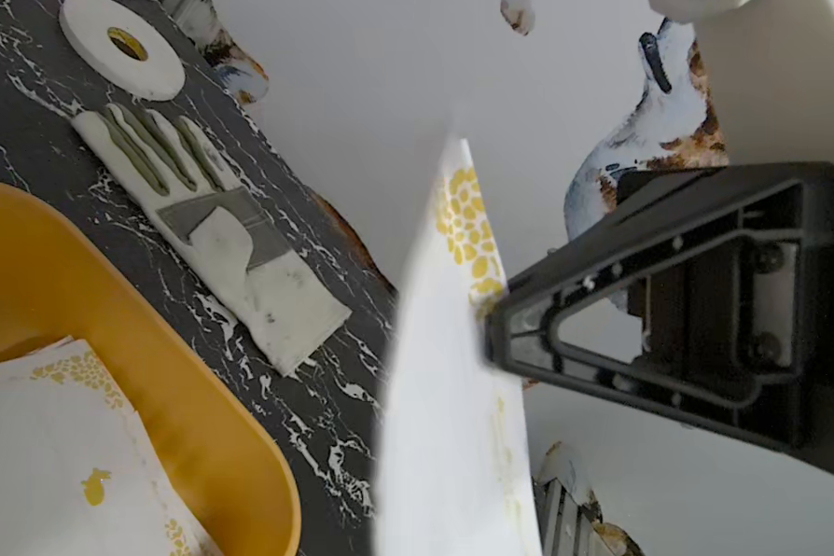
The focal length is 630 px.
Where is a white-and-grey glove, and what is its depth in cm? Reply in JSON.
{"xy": [162, 159], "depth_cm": 52.8}
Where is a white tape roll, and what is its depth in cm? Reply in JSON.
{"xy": [112, 34], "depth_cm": 59.8}
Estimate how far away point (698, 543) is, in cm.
69.6
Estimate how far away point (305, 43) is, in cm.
73.1
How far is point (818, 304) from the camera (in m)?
0.145
